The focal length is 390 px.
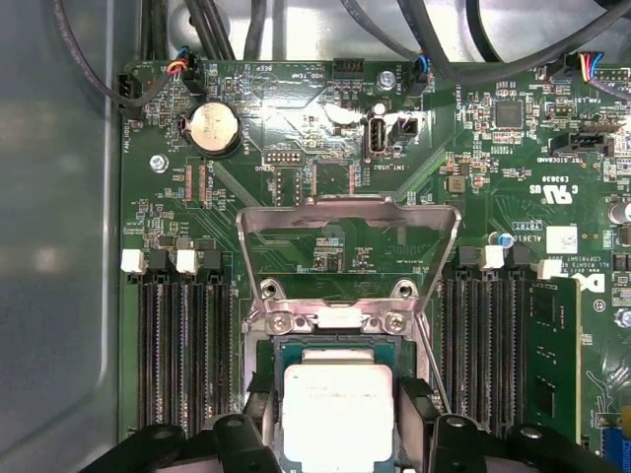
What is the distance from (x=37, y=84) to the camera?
0.12 meters

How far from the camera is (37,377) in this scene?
0.12 meters

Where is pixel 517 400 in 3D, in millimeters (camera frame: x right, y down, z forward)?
(84, 65, 159)

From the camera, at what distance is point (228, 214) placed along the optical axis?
164 mm

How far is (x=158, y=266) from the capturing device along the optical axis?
14.5cm

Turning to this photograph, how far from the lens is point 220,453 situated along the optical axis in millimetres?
91

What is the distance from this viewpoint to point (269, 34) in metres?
0.18

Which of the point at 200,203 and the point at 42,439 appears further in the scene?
the point at 200,203

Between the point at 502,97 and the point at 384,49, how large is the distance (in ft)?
0.18

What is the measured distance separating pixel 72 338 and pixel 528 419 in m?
0.18

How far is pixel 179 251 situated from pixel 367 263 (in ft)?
0.24

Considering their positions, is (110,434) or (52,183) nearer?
(52,183)

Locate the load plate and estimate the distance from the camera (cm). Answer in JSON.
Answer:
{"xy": [347, 209], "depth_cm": 16.3}

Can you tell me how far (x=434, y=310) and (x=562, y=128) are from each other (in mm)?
95

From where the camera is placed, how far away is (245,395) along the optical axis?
162 millimetres

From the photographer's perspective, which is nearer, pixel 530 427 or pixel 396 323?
pixel 530 427

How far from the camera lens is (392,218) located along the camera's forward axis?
163mm

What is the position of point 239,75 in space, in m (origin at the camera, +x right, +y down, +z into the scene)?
(-0.032, -0.071, 0.165)
